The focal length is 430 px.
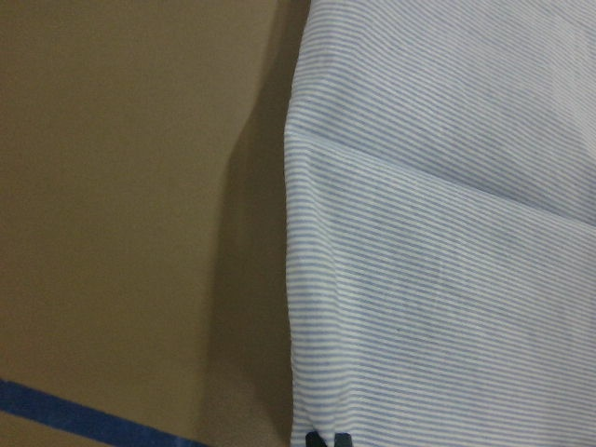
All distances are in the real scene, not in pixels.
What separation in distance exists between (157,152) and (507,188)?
16.7cm

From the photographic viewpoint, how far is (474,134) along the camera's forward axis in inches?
8.10

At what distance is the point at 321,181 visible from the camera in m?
0.17

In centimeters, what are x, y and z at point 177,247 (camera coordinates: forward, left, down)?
(16.4, 4.6, 0.8)

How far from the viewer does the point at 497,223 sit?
0.21 metres

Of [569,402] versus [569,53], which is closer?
[569,402]

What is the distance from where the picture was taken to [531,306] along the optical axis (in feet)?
0.72

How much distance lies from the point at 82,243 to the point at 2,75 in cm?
6.3

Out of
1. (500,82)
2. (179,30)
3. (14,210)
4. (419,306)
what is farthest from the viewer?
(500,82)

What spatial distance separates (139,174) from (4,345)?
7.2 centimetres

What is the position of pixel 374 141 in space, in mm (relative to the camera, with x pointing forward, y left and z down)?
(183, -32, -36)

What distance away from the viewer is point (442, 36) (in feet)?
0.67

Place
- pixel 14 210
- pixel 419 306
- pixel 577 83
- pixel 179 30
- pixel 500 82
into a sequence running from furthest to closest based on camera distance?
pixel 577 83, pixel 500 82, pixel 419 306, pixel 179 30, pixel 14 210

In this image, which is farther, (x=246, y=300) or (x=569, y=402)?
(x=569, y=402)

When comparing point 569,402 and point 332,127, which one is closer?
point 332,127

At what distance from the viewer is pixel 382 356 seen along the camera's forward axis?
0.18m

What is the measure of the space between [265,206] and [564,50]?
196 mm

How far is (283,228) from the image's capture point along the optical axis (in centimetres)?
17.9

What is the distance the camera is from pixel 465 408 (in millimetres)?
197

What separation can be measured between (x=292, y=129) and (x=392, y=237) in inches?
2.49

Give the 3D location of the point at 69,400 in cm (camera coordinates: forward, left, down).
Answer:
(14.7, 7.8, 6.0)

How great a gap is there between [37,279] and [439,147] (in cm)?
17.0

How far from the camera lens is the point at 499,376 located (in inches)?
8.11
